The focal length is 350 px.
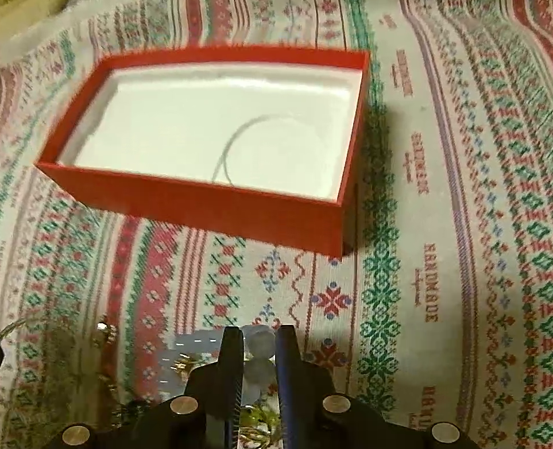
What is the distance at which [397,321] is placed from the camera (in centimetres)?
15.6

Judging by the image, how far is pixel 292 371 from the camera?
89 mm

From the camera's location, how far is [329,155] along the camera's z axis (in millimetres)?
163

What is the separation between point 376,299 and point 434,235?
4.5 cm

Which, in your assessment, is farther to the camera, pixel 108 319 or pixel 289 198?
pixel 108 319

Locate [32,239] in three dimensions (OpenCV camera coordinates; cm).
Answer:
(-18.1, 0.9, 21.9)

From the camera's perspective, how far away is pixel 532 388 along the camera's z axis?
12.3cm

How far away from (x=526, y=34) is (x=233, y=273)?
0.300 metres

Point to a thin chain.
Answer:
(227, 151)

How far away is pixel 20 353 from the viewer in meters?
0.187

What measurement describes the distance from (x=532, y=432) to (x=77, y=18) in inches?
20.16

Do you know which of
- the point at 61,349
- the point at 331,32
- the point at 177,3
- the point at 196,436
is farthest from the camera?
the point at 177,3

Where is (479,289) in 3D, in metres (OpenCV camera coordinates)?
(0.100, 0.030, 0.151)

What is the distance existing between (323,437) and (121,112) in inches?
8.34

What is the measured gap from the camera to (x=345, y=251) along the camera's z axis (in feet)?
0.588

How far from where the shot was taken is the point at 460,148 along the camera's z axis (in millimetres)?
185

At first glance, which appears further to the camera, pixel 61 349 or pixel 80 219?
pixel 80 219

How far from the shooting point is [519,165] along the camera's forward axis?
172 mm
